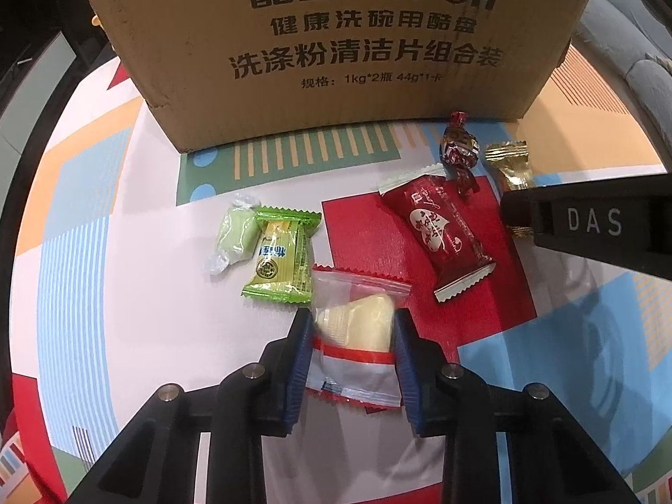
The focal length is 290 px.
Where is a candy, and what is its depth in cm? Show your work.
Pixel: (283, 268)
Endpoints: (275, 301), (287, 209)
Apparent size = √((287 - 275)² + (301 - 209)²) = 93 px
Physical size ≈ 4.3 cm
Distance = focal length × physical size / apparent size = 290 × 4.3 / 93 = 13.4 cm
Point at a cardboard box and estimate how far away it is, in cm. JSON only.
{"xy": [243, 28], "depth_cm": 9.0}
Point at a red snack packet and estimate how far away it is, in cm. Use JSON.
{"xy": [420, 196], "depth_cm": 13.2}
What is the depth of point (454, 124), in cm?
15.6
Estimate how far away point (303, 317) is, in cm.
11.2
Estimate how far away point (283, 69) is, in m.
0.12
